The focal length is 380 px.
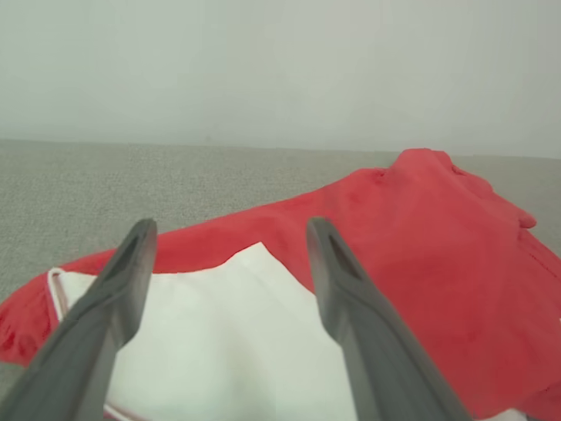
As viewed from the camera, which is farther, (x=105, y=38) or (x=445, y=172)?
(x=105, y=38)

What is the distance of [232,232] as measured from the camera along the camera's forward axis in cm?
23.3

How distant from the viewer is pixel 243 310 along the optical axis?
0.632ft

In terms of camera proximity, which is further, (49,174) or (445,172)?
(445,172)

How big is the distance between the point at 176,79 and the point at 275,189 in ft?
0.804

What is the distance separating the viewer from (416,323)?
0.203 metres

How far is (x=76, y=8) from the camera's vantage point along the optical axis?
389 mm

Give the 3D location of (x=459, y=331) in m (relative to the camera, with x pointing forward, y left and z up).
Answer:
(0.205, -0.093, -0.063)

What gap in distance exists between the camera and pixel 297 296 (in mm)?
204

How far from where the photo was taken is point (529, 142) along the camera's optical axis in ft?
2.439

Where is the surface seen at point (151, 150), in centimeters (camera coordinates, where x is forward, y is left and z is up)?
(35.4, 12.7, 6.0)

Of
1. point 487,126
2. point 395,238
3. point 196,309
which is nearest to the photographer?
point 196,309

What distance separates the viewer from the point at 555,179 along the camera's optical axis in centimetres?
50.1

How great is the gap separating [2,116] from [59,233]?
0.315 m

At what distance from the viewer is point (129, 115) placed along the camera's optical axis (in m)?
0.478

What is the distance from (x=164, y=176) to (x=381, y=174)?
7.93 inches

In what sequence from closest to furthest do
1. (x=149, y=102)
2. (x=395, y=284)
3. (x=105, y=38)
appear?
(x=395, y=284) < (x=105, y=38) < (x=149, y=102)

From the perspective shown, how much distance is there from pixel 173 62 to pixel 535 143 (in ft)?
2.232

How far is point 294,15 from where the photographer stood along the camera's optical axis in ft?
1.557

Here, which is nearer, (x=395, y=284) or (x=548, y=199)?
(x=395, y=284)

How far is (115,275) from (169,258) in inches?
5.43

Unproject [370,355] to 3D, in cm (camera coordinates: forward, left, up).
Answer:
(7.1, -1.7, -2.7)

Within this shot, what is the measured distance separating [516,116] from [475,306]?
0.601 m
